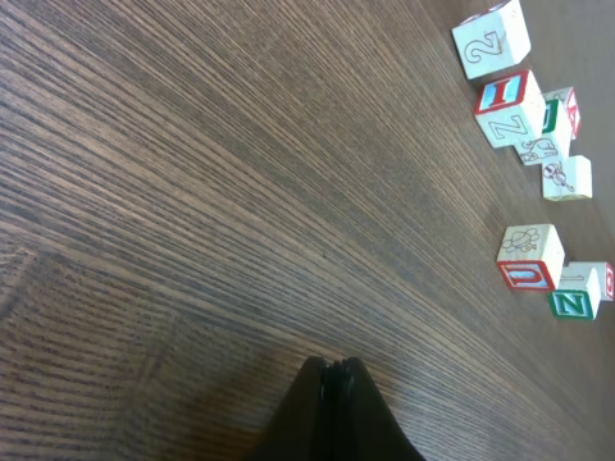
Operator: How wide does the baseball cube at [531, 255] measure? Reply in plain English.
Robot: 4.1 centimetres or so.
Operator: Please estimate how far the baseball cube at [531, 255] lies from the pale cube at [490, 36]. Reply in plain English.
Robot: I'd say 12.6 centimetres.
